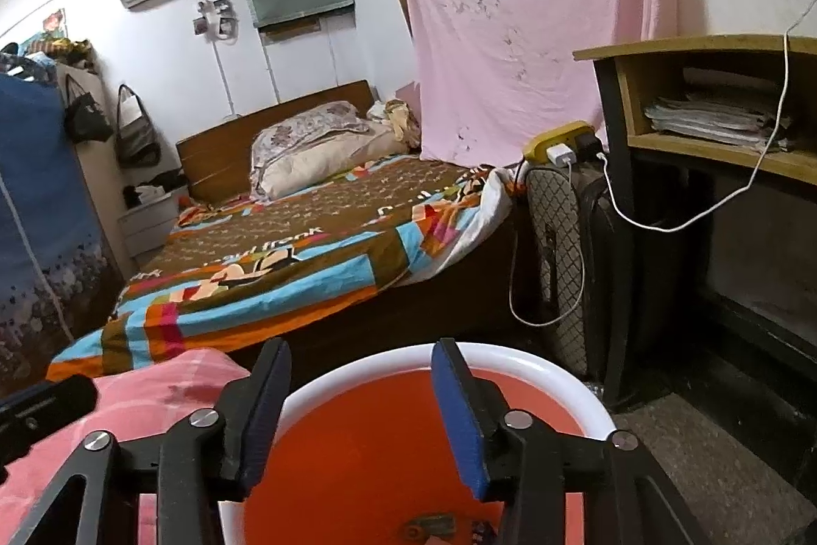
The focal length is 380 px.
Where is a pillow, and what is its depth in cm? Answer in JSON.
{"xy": [333, 155], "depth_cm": 204.5}
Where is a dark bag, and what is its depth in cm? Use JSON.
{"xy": [137, 141], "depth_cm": 226.3}
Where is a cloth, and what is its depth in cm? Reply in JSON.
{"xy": [499, 17], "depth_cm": 103.1}
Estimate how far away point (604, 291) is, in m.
0.580
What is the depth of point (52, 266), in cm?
115.8
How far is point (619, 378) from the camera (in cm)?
58.8
